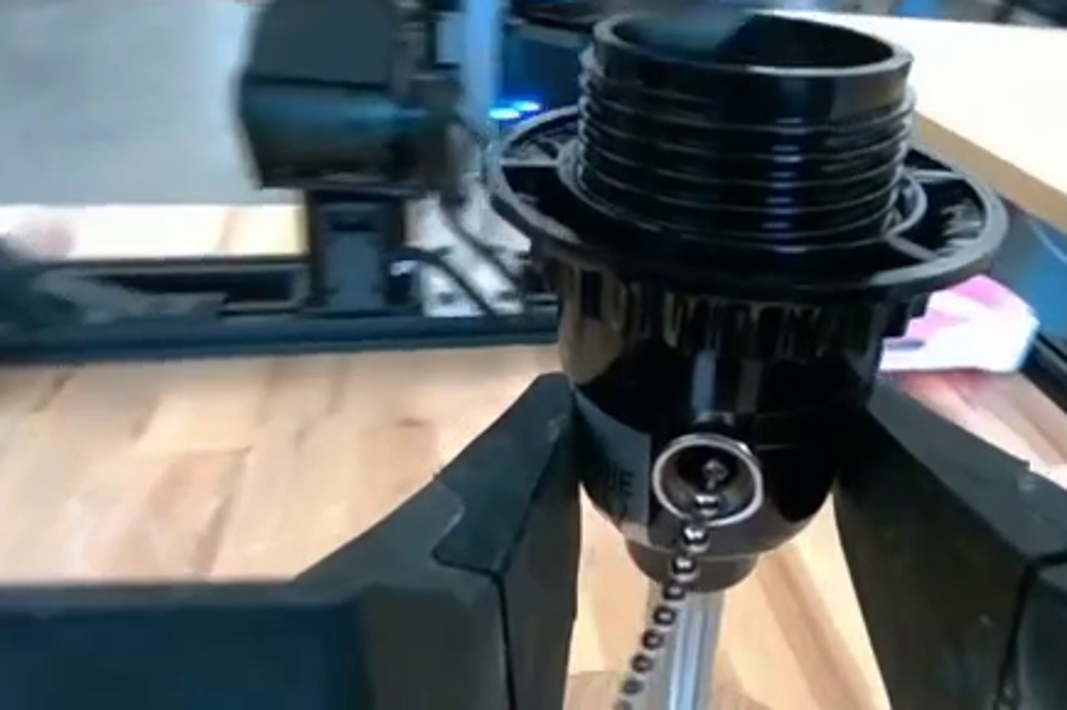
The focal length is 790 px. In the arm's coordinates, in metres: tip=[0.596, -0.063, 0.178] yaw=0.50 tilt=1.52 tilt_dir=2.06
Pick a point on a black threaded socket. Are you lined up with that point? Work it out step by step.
Black threaded socket: pixel (748, 170)
Where the gripper would land if lowered vertically: (711, 397)
Offset right in the image ≈ -0.003 m
Offset up in the image ≈ -0.020 m (measured parallel to the ground, though from here the point appears above the landing spot)
Image right, in the arm's axes = (cos(yaw), sin(yaw)) = (cos(0.50), sin(0.50)) = (0.878, 0.479)
Image up, in the arm's axes = (-sin(yaw), cos(yaw)) = (-0.479, 0.878)
Move = offset right × image right + offset up × image up = -0.003 × (0.878, 0.479) + (-0.020) × (-0.479, 0.878) = (0.007, -0.019) m
Target = tip + move = (0.596, -0.063) + (0.007, -0.019) = (0.603, -0.082) m
Distance to move = √(0.007² + (-0.019)²) = 0.02025 m
Lined up (within 0.02 m)? 0.02025 ≥ 0.02, so no
